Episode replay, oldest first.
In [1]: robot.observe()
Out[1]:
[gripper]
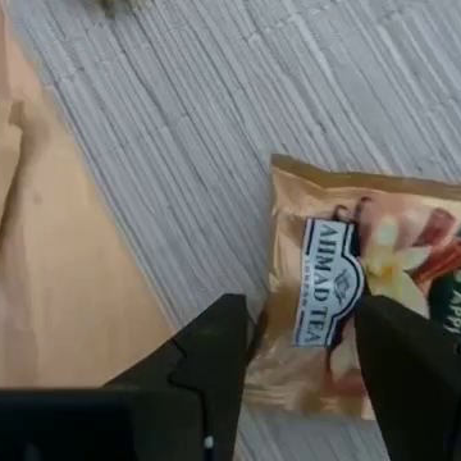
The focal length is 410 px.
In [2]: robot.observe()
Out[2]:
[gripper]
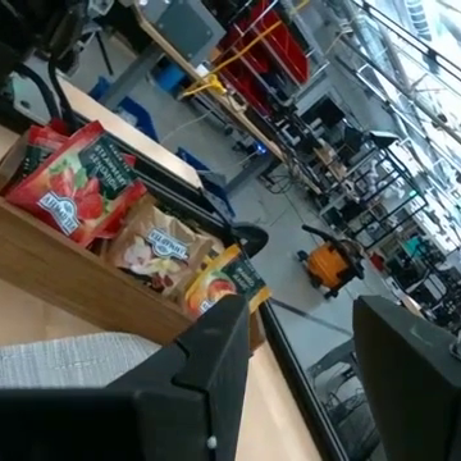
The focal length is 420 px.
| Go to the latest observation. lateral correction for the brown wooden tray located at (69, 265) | left |
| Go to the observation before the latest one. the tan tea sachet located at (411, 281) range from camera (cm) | 10.3 |
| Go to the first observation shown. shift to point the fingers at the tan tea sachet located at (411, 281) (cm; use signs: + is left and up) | (-2.6, +0.8) |
